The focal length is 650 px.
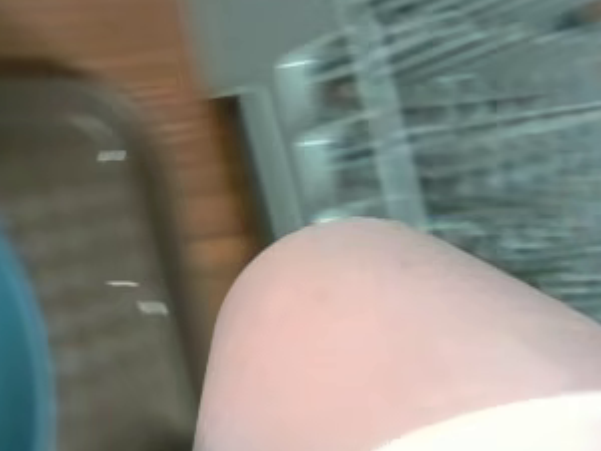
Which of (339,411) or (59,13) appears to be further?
(59,13)

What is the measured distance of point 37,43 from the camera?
0.958 feet

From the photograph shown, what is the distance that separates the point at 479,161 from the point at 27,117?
0.37 meters

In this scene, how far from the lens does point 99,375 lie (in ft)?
0.93

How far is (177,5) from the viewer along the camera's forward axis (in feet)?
1.20

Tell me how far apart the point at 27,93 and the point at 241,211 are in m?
0.14

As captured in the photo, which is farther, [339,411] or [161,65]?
[161,65]

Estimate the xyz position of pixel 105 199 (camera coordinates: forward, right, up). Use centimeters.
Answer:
(30.3, -9.4, 1.3)

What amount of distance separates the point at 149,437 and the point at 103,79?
0.584 ft

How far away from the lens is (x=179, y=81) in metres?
0.36

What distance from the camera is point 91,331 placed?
11.24 inches

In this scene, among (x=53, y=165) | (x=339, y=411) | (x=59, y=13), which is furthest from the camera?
(x=59, y=13)

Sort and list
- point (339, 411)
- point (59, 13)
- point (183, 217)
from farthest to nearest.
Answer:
point (183, 217), point (59, 13), point (339, 411)

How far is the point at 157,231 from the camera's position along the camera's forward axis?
0.32 meters

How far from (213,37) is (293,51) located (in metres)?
0.05

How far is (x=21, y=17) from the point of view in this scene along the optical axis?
0.29 m

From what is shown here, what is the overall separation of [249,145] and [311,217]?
0.173 ft

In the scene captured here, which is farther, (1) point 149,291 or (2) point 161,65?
(2) point 161,65

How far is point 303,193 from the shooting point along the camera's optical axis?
33.9cm

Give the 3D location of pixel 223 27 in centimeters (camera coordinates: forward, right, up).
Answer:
(35.5, -4.3, 10.7)

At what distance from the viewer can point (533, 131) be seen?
568 millimetres

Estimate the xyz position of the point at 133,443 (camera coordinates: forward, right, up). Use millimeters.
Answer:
(292, -78, -102)

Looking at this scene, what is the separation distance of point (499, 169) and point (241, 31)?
288mm
